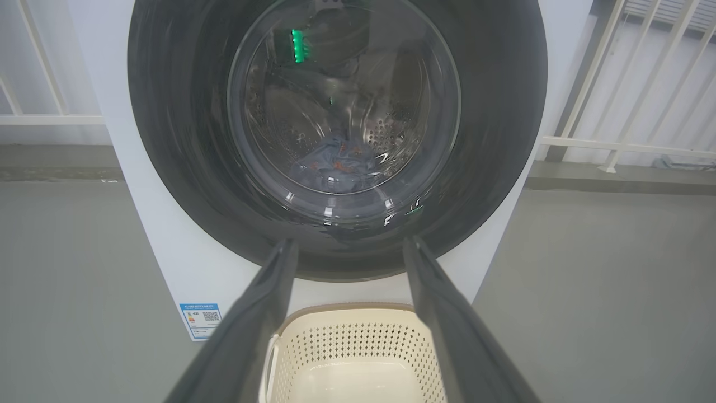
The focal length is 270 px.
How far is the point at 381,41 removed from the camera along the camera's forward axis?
1.069 feet

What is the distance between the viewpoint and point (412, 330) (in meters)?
0.521

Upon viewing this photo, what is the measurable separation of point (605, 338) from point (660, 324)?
8.43 inches

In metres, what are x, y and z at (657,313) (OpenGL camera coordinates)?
(0.842, -0.279, -0.728)

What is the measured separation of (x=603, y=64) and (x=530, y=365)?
1388 millimetres

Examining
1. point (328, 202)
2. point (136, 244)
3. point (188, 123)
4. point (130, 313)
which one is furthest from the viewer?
point (136, 244)

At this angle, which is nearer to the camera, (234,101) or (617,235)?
(234,101)

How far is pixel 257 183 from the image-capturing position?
394 millimetres

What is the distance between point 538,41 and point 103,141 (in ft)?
4.916

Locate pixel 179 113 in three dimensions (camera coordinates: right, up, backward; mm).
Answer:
(-207, 117, -307)

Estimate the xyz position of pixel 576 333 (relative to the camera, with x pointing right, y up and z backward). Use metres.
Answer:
(0.539, -0.294, -0.658)

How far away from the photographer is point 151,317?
0.607 m

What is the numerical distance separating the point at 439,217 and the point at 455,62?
8.16 inches

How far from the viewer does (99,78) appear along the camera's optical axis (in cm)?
30.9

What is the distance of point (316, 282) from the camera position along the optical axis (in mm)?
492

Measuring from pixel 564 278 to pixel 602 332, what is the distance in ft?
0.646

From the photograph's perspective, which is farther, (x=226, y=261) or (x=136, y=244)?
(x=136, y=244)

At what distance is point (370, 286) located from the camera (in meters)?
0.513

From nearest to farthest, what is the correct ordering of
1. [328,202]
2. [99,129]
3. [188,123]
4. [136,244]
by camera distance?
[188,123] → [328,202] → [136,244] → [99,129]

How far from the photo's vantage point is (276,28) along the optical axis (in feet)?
1.023

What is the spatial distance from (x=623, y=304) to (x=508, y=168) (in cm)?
74.2

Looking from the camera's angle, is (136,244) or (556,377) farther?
(136,244)

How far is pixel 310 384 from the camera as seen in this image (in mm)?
518
